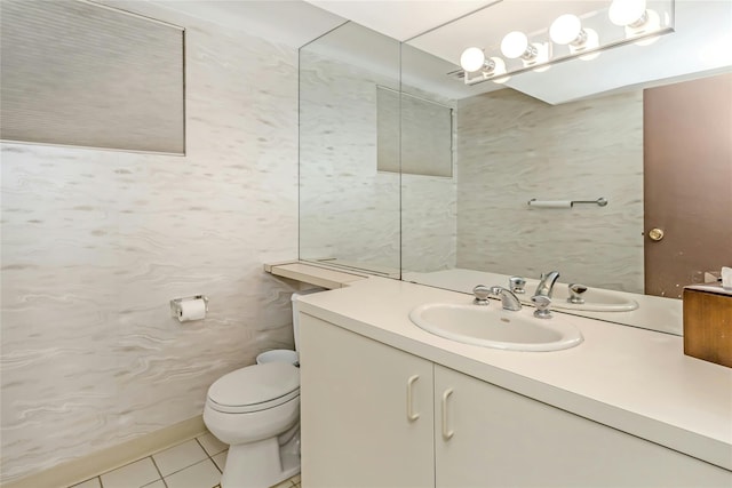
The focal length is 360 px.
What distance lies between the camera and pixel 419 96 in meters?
1.95

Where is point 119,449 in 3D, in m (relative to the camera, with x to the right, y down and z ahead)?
(-1.18, 0.99, 1.74)

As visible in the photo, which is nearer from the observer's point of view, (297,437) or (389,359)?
(389,359)

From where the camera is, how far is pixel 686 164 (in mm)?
1070

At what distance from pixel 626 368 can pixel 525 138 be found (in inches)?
36.5

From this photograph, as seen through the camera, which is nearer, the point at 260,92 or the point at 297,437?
the point at 297,437

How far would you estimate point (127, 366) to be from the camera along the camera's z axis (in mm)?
1753

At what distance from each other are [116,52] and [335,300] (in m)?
1.52

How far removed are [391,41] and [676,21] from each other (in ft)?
4.21

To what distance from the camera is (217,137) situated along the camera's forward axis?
1.98m

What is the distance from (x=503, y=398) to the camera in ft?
2.73

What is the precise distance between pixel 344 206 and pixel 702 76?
1685 millimetres

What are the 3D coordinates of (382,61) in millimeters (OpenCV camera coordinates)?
(96, -1060, 2098)

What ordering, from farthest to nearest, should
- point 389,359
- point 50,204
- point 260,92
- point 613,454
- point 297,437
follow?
point 260,92 > point 297,437 > point 50,204 > point 389,359 > point 613,454

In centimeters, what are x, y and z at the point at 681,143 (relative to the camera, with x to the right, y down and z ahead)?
(94, -30, 108)

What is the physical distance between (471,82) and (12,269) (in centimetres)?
208

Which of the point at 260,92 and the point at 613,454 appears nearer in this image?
the point at 613,454

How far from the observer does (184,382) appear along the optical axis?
193cm

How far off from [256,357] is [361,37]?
78.0 inches

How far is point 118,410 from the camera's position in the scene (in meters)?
1.73

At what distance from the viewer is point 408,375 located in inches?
40.5

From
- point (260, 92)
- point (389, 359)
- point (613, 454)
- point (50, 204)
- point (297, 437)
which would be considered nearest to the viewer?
point (613, 454)

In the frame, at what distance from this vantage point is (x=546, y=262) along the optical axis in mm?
1388
